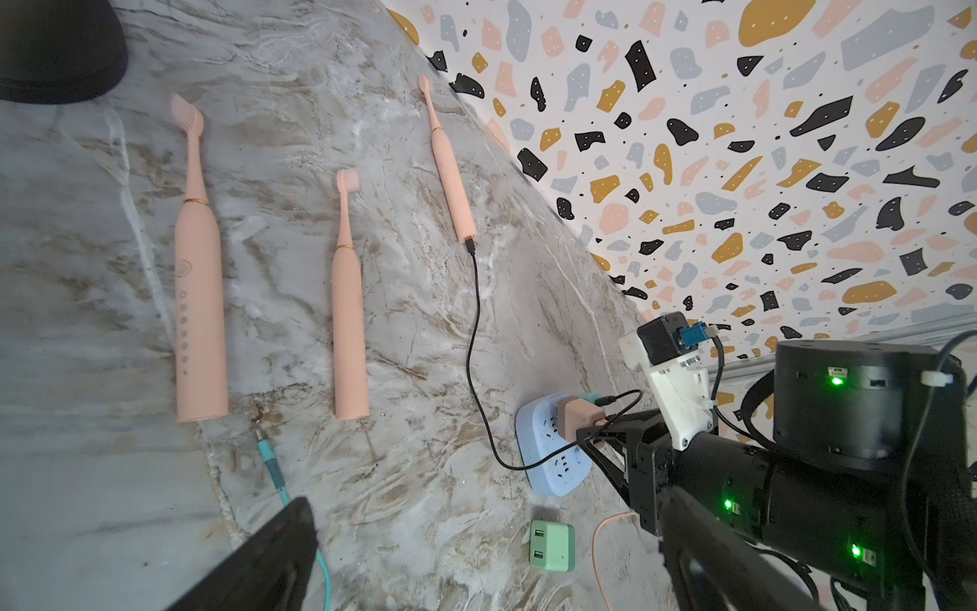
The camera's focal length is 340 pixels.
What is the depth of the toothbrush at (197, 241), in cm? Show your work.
Physical size ≈ 20.6 cm
Edges: (194, 106), (202, 419)
Size in pixels = sqrt((202 - 194)^2 + (419 - 106)^2) = 313 px
Depth = focal length * physical size / size in pixels = 340 * 20.6 / 313 = 22.4 cm
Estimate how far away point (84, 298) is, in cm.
19.6
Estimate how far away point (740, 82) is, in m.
0.438
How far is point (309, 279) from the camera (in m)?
0.285
